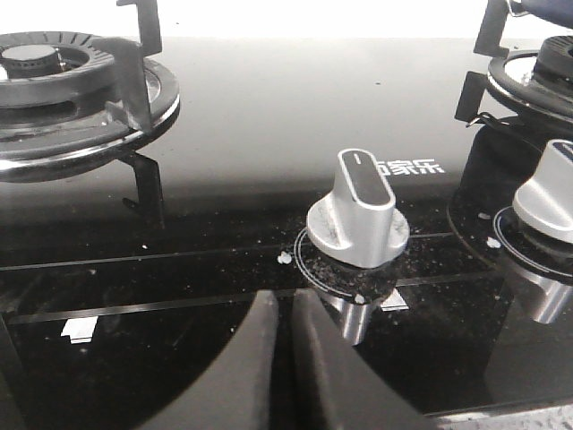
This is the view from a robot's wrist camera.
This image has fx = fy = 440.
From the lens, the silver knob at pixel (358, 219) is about 0.168 m away.
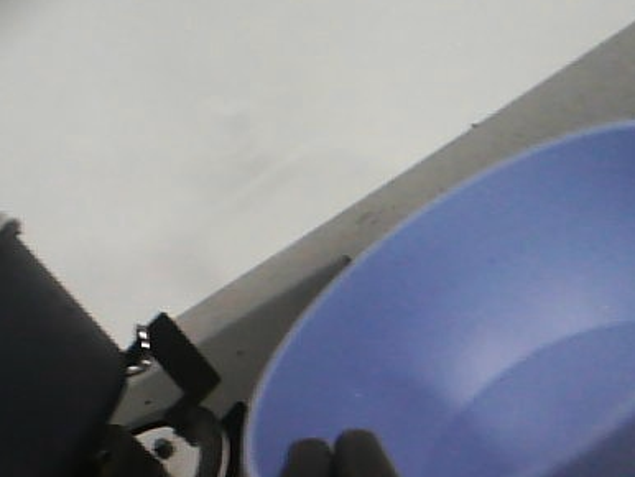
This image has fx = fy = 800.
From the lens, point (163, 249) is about 0.615 m away.
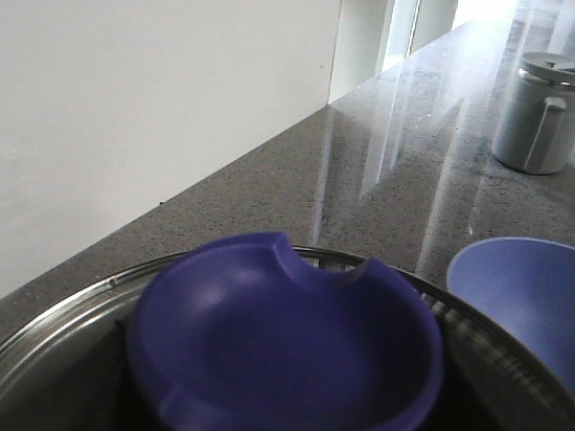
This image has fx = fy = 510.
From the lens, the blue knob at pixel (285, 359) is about 0.105 m away.
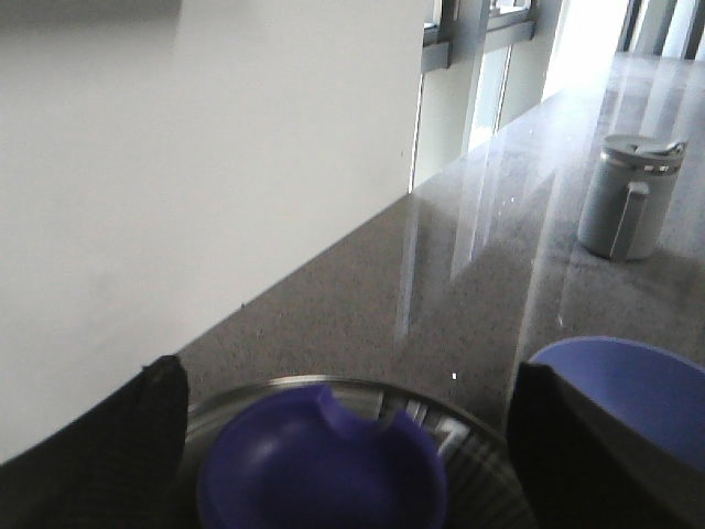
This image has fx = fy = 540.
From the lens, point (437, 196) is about 0.759 m away.
